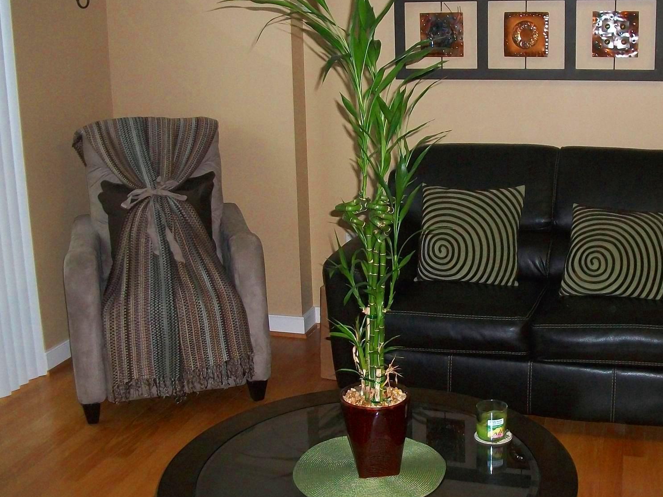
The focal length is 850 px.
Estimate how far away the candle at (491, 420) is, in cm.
217.9
